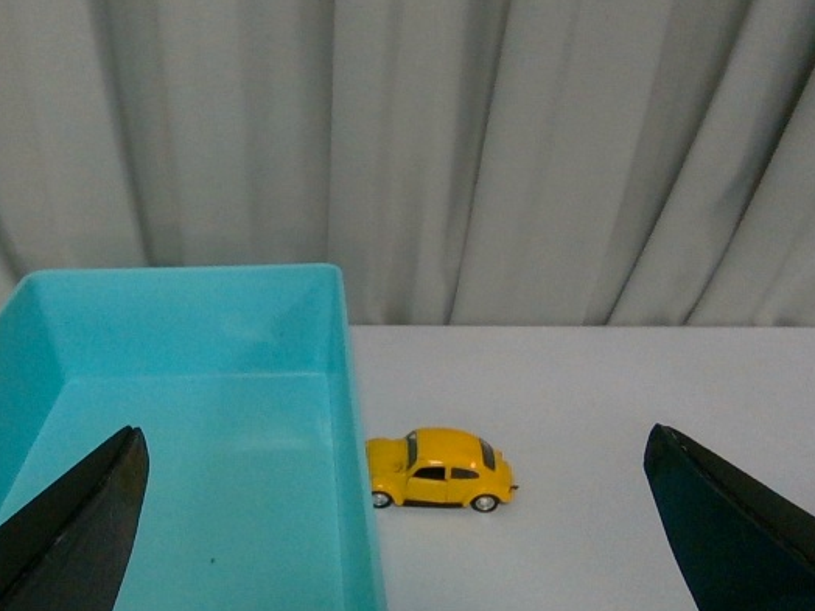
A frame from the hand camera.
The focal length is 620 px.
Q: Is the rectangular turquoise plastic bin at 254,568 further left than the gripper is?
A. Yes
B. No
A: A. Yes
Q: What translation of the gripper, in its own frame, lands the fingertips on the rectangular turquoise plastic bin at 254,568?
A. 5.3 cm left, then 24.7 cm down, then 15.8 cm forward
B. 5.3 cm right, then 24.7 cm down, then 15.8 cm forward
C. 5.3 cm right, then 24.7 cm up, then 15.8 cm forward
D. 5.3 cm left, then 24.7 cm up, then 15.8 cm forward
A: A. 5.3 cm left, then 24.7 cm down, then 15.8 cm forward
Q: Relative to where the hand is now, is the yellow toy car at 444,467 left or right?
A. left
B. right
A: B. right
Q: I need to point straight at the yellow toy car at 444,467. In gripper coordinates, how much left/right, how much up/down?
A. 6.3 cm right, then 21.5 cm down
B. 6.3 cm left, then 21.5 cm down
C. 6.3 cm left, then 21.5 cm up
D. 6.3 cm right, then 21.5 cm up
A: A. 6.3 cm right, then 21.5 cm down
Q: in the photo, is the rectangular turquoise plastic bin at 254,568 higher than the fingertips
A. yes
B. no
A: B. no
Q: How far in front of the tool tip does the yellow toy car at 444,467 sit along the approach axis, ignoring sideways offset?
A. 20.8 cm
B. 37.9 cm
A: A. 20.8 cm
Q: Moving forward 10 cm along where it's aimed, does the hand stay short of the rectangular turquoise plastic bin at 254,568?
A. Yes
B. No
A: A. Yes
